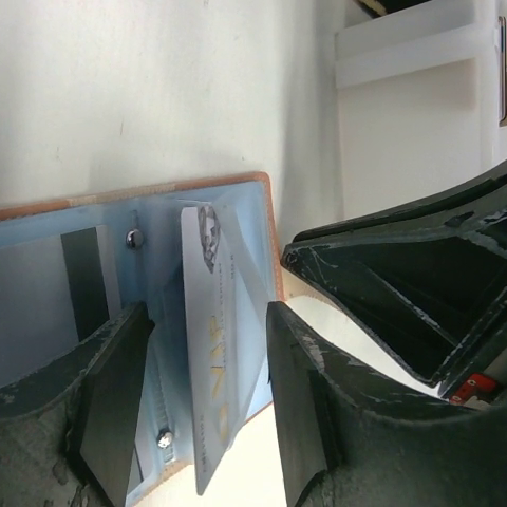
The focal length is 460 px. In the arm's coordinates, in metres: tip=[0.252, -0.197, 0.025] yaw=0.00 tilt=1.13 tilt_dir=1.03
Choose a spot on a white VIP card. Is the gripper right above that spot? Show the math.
White VIP card: pixel (208, 263)
Going straight down, the gripper lands at: (198, 311)
Offset right in the picture: about 0.006 m
Offset up in the picture: about 0.016 m
Picture right, in the arm's axes = (cos(yaw), sin(yaw)) = (cos(0.00), sin(0.00)) = (1.000, 0.000)
Picture up, in the arm's axes = (-sin(yaw), cos(yaw)) = (0.000, 1.000)
Move = offset right * picture right + offset up * picture up = 0.006 * (1.000, 0.000) + 0.016 * (0.000, 1.000) = (0.006, 0.016) m
New position = tip + move = (0.252, -0.197) + (0.006, 0.016) = (0.258, -0.181) m
Length of the move = sqrt(0.006^2 + 0.016^2) = 0.017 m
Lined up (within 0.02 m)? 0.017 < 0.02, so yes
